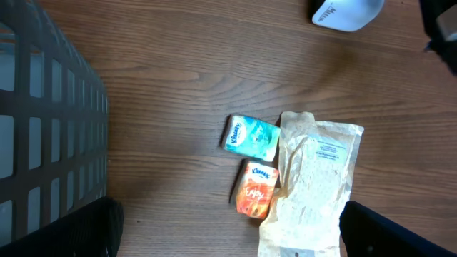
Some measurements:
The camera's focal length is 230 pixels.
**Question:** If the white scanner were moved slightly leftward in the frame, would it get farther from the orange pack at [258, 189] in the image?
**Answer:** no

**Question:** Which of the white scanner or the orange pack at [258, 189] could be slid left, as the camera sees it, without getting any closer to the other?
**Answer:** the orange pack

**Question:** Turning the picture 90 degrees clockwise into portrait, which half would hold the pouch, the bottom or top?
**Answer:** bottom

